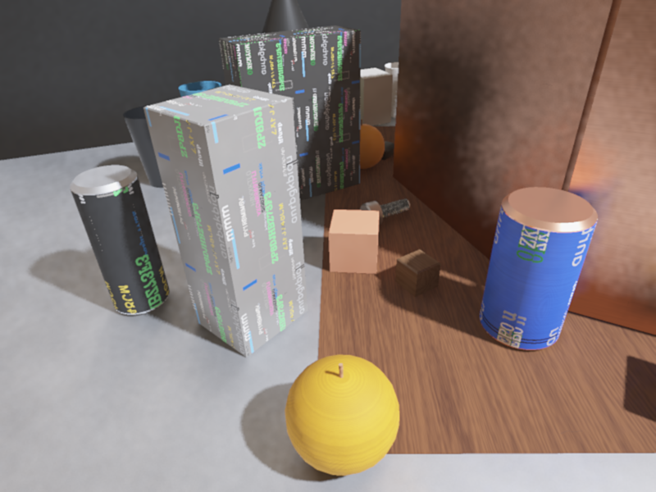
Judge whether the can near [535, 266] lies more than 7 inches away from the camera. Return a boolean.
true
Figure out whether the box near [375, 97] or the bolt near [387, 208] is nearer the camera.
the bolt
At what distance from the camera does the spot at pixel [482, 152] appear?
18.2 inches
Tell me if the spot at pixel [346, 178] is beyond 10 inches from the camera. Return a boolean.
true
Check whether the distance from the camera to the spot at pixel [220, 226] is below 6.6 inches. Return a boolean.
false
